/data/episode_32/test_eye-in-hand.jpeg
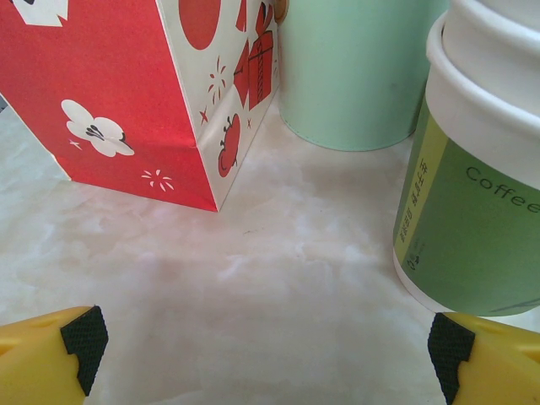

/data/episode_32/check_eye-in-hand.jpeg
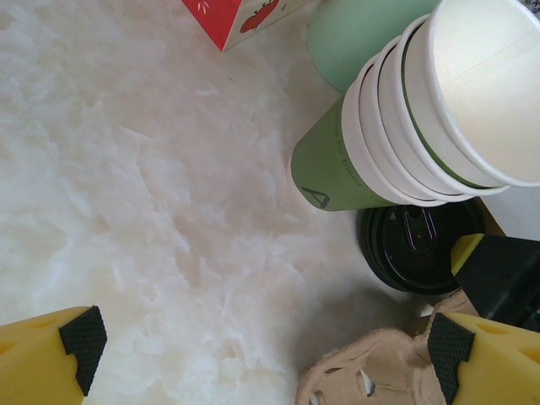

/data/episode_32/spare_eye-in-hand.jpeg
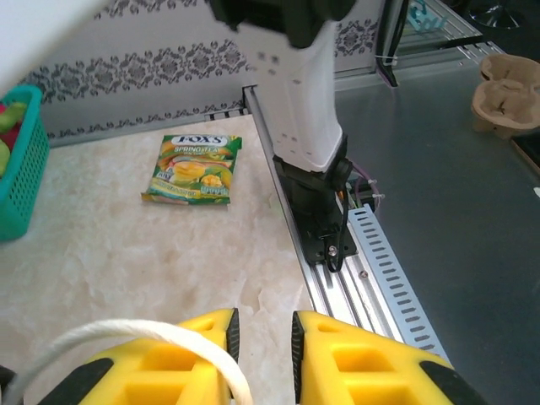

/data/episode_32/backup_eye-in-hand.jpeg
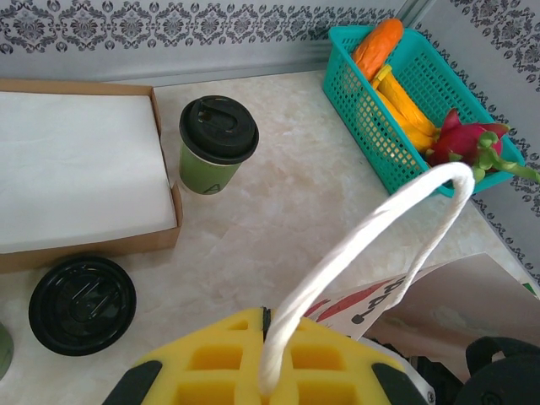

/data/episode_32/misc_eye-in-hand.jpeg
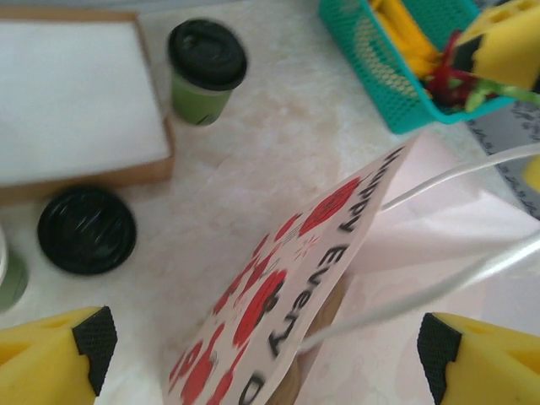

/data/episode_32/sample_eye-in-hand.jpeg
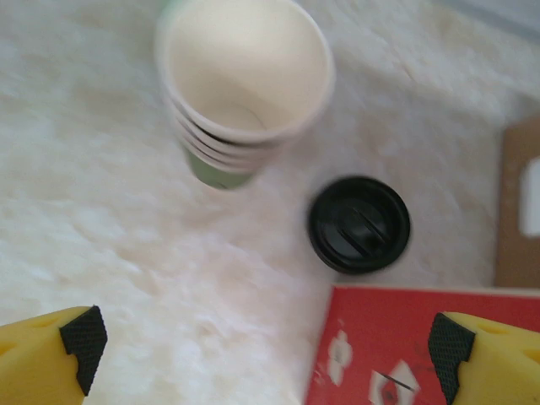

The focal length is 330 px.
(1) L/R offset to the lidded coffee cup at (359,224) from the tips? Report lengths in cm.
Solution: Right by 8.5 cm.
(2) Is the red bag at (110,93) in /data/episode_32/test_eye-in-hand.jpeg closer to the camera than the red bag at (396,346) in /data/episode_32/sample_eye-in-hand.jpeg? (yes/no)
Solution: Yes.
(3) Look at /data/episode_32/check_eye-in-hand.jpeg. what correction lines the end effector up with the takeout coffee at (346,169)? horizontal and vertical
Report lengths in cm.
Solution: Right by 4.4 cm and up by 0.9 cm.
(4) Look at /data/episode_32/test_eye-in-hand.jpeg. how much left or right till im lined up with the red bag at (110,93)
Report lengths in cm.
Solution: Left by 6.8 cm.
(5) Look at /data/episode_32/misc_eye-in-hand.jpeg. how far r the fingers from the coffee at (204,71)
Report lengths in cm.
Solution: 29.8 cm.
